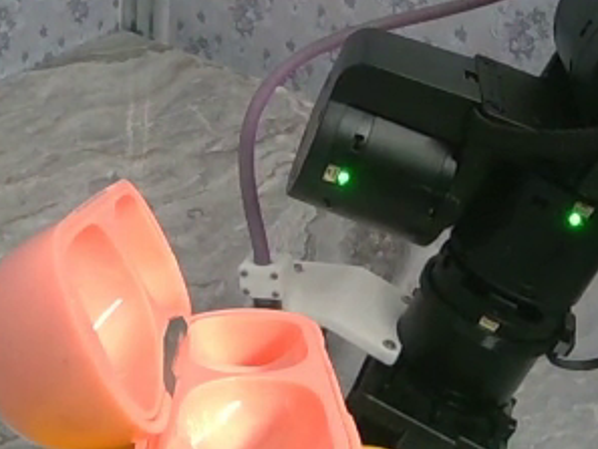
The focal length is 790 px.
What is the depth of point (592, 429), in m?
0.45
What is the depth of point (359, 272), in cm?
36.3
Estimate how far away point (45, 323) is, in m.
0.07
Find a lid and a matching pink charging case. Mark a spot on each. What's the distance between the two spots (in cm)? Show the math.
Lid: at (69, 317), depth ≈ 6.4 cm
Matching pink charging case: at (246, 443), depth ≈ 8.5 cm
Offset across the image ≈ 2.2 cm
Depth offset = 8.5 − 6.4 = 2.1 cm
Straight-line distance = √(offset across the image² + depth offset²) = √(2.2² + 2.1²) = 3.0 cm
